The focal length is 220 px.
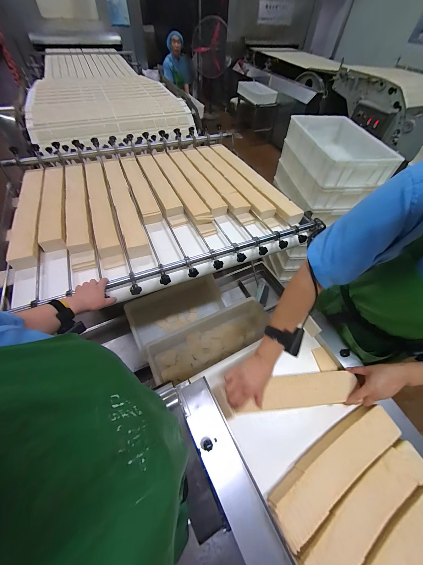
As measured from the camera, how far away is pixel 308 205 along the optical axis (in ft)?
4.466

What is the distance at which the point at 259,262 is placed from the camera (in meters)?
1.958

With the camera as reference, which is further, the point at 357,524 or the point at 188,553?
the point at 188,553

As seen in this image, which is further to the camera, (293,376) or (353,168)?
(353,168)

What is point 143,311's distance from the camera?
1634 mm

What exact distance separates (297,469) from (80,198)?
4.105ft

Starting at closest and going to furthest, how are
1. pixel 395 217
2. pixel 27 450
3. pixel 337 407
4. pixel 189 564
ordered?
pixel 27 450 < pixel 395 217 < pixel 337 407 < pixel 189 564

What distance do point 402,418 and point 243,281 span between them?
1.450 metres

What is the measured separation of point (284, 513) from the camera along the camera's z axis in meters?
0.455

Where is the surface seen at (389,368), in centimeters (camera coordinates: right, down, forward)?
(44.2, 21.3, 54.6)

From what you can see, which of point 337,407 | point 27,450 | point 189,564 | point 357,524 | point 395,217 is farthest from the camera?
point 189,564

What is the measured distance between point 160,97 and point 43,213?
1681 millimetres

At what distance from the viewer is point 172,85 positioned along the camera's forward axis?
6.884ft

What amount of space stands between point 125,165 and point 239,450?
1.327 metres

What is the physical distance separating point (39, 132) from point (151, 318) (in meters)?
1.400

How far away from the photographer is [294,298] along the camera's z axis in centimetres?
50.3

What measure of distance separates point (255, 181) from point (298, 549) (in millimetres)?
1199

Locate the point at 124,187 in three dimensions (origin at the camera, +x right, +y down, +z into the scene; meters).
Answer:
(-0.415, -0.458, 1.058)

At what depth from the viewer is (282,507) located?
458 mm

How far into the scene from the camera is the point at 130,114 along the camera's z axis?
1649mm

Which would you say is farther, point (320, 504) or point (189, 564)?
point (189, 564)

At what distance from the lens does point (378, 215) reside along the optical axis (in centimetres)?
40.7

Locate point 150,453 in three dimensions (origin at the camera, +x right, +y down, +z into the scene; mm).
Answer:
(-74, 206, 267)
